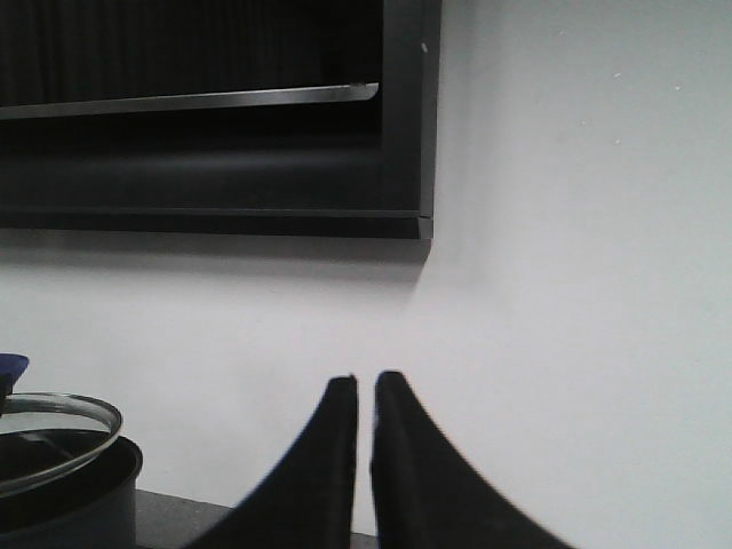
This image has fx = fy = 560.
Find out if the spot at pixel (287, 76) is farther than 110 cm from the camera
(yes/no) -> no
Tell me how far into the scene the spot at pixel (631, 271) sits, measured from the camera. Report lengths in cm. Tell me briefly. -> The spot at pixel (631, 271) sits 50.5 cm from the camera.
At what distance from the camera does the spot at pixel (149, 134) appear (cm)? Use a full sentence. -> The estimated depth of the spot at pixel (149, 134) from the camera is 61.0 cm.
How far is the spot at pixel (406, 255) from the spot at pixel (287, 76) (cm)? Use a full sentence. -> The Euclidean distance from the spot at pixel (406, 255) to the spot at pixel (287, 76) measures 21.0 cm.
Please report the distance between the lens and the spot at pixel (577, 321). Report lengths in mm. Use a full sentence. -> The spot at pixel (577, 321) has a depth from the camera of 520 mm.
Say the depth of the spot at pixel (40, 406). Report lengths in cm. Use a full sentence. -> The range from the camera to the spot at pixel (40, 406) is 39.2 cm.
